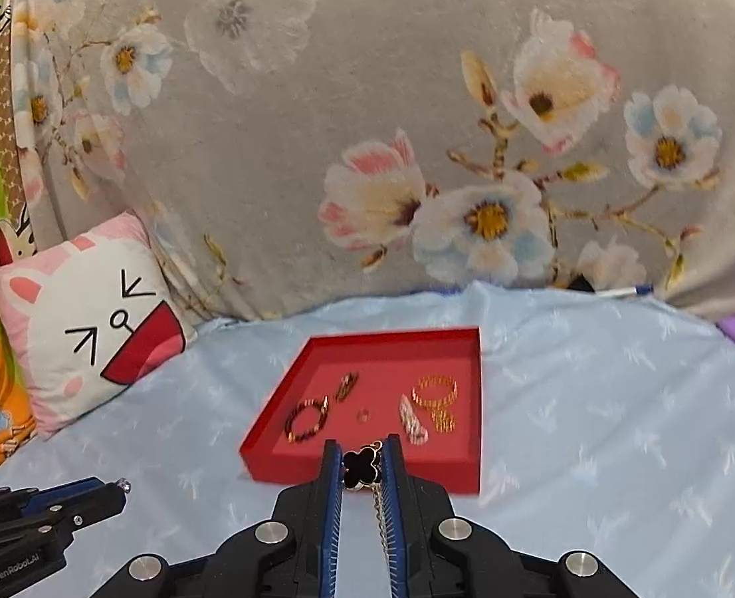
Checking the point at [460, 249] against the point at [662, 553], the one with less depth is the point at [662, 553].
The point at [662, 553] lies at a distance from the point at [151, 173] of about 89.2 cm.
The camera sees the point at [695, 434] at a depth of 32.8 cm.
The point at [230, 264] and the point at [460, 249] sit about 41.2 cm from each other.
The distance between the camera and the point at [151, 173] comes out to 66.5 cm.
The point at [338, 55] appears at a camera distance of 50.1 cm.
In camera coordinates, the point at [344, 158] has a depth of 59.2 cm.
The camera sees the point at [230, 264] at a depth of 74.0 cm.
